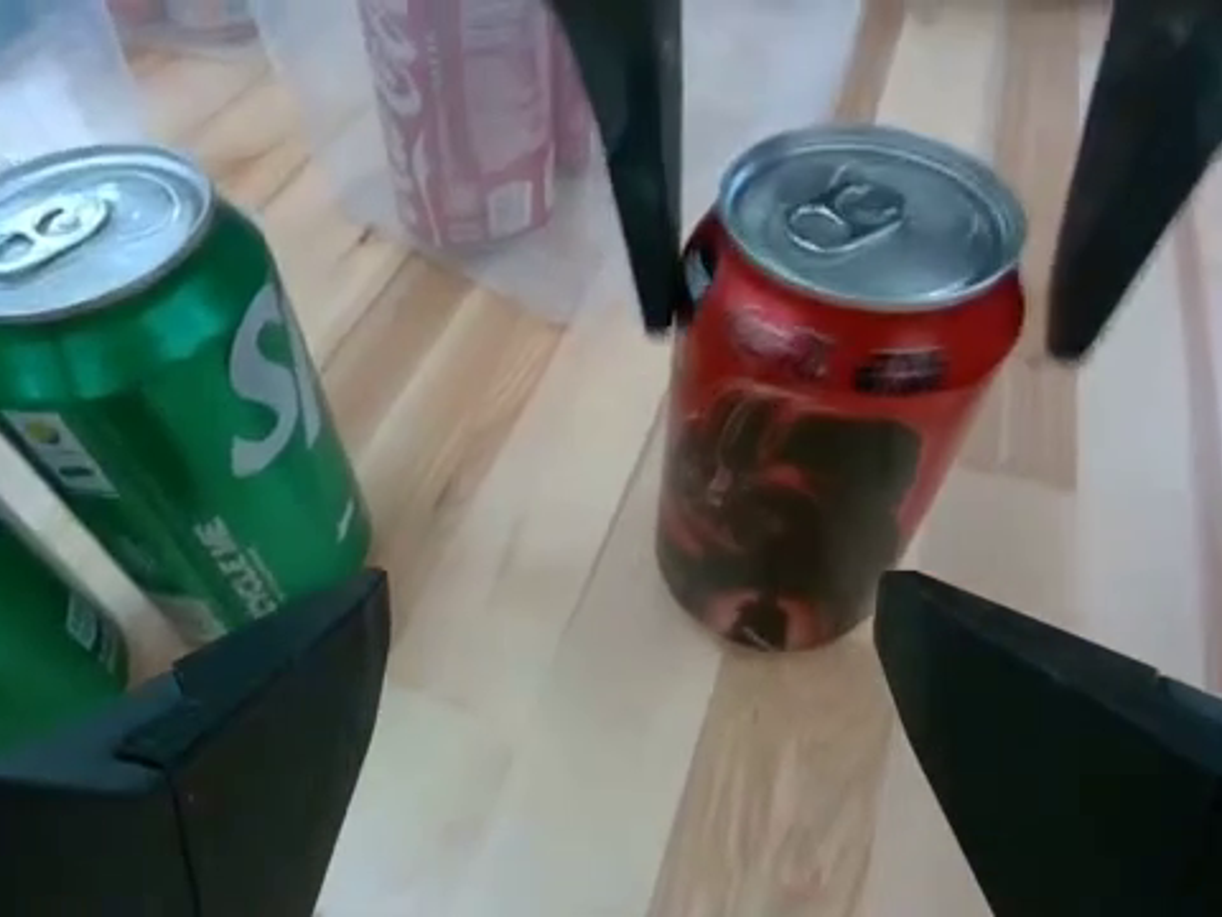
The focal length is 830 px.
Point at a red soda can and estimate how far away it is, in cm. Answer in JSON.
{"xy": [456, 52], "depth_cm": 26.5}
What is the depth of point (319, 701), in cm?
8.4
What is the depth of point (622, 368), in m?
0.30
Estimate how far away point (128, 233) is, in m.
0.15
